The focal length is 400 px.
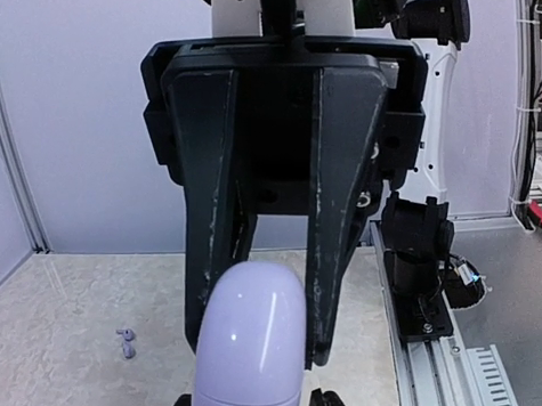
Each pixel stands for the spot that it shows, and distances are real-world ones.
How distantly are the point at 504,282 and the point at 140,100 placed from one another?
0.67 metres

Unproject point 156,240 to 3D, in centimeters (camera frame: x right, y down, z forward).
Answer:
(-23.5, 7.6, 80.8)

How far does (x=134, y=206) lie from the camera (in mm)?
782

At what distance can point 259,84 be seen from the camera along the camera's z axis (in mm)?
121

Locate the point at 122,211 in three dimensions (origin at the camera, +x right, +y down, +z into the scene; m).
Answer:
(-0.304, 0.017, 0.791)

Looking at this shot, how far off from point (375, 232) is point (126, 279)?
1.463 ft

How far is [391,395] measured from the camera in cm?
38.5

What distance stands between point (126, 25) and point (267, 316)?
697mm

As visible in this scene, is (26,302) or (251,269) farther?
(26,302)

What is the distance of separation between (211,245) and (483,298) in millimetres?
517

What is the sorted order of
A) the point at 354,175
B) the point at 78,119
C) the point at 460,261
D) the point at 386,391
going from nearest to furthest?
the point at 354,175
the point at 386,391
the point at 460,261
the point at 78,119

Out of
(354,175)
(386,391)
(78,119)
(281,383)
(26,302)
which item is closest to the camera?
(281,383)

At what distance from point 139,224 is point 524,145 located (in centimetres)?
75.7

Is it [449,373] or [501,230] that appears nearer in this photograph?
[449,373]

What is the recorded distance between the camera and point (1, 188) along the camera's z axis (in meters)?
0.73

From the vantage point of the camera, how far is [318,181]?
0.10 metres

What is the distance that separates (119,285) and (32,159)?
0.37 metres

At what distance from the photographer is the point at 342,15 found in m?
0.13

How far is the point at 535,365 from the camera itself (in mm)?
370

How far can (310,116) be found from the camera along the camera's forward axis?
12.7 cm

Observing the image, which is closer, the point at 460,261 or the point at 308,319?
the point at 308,319

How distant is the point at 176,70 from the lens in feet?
0.39

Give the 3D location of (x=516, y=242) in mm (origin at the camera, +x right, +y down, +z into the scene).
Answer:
(418, 65, 599)
